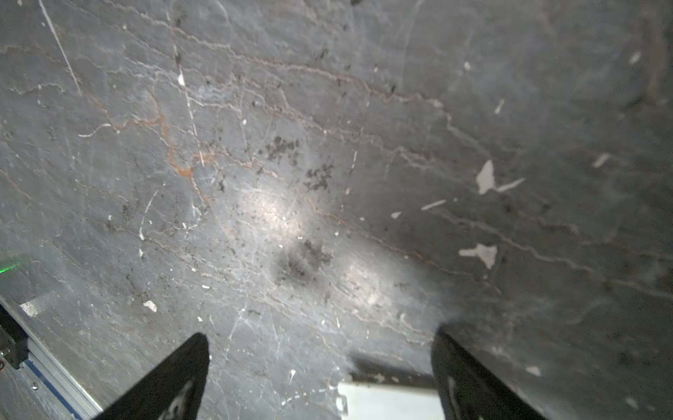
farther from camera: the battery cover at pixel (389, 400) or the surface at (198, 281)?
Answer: the surface at (198, 281)
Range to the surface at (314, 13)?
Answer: 7.9cm
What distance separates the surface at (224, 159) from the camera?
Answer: 10.9cm
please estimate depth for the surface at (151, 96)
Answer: 11.4cm
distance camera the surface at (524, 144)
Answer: 7.0cm
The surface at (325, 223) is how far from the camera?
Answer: 9.9cm
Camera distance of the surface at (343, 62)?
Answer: 8.0cm
